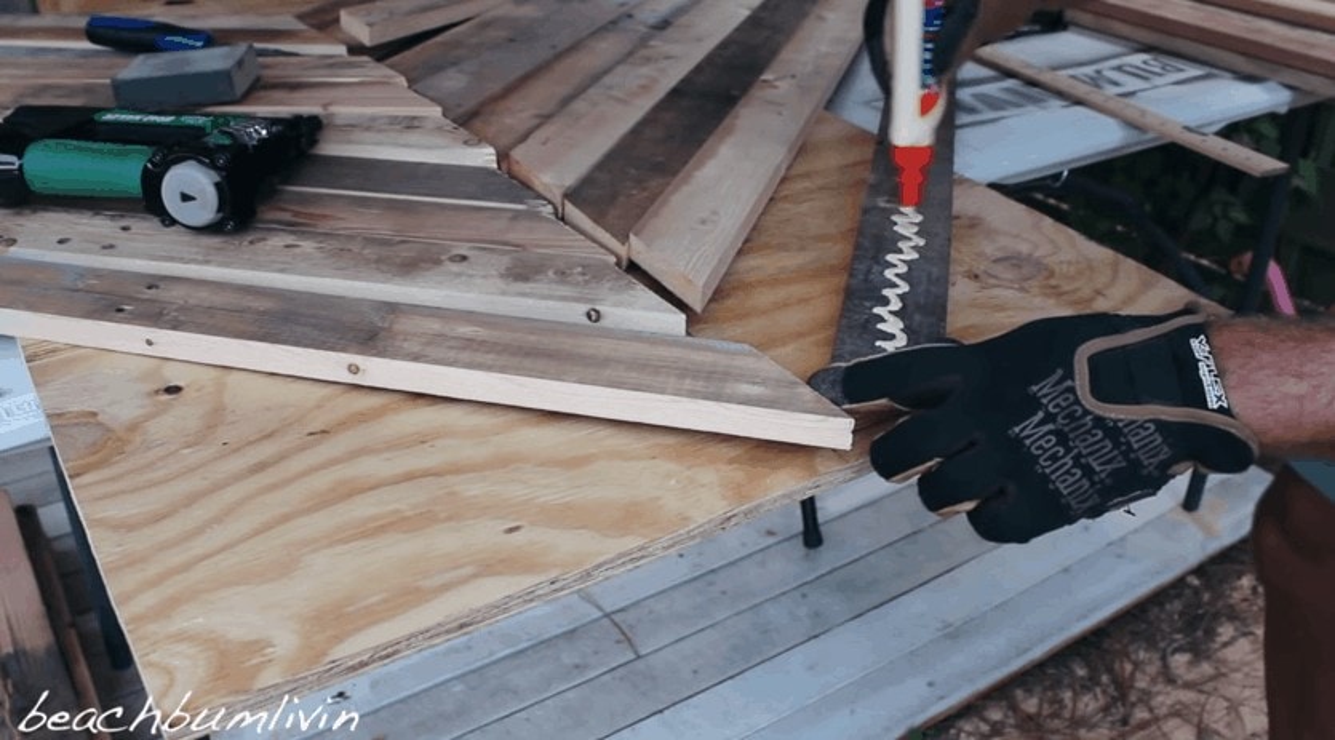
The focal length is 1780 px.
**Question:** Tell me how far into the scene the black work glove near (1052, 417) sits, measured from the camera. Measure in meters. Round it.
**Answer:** 1.00 m

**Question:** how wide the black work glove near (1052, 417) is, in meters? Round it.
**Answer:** 0.12 m

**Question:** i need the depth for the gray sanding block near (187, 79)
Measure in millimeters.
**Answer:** 1300 mm

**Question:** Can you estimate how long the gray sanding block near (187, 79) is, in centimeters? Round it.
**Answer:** 11 cm

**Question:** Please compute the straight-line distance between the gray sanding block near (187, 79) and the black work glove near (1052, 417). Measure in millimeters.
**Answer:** 685 mm

